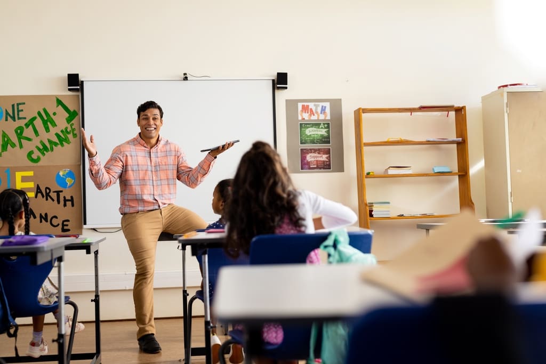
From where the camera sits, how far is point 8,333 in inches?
93.8

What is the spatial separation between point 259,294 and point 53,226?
13.4 feet

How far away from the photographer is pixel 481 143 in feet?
16.1

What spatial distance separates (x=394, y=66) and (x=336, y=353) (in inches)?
153

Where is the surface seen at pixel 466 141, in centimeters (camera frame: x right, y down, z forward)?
(168, -35, 467)

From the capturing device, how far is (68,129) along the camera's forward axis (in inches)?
179

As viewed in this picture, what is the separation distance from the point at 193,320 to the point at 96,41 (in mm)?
2522

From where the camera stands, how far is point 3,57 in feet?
15.0

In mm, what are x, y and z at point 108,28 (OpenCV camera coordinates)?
(-1426, -1331, 4652)

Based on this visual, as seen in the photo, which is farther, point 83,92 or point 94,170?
point 83,92

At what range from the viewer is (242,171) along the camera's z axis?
1.85 m

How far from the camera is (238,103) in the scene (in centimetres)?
467

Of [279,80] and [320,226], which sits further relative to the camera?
[279,80]

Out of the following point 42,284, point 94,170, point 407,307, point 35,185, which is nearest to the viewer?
point 407,307

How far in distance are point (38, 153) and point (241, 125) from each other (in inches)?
67.9

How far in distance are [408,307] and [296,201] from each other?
1.31 m

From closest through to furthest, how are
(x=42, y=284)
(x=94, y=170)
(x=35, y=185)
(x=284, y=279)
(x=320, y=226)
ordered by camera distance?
(x=284, y=279), (x=320, y=226), (x=42, y=284), (x=94, y=170), (x=35, y=185)

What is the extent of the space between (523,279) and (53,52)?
4543 millimetres

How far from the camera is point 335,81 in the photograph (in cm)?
480

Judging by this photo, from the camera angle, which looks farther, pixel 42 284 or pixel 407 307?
pixel 42 284

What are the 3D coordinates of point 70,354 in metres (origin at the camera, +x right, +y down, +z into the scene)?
(-1.06, 0.90, 2.80)

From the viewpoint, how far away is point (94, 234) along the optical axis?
4.53m

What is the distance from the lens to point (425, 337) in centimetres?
54
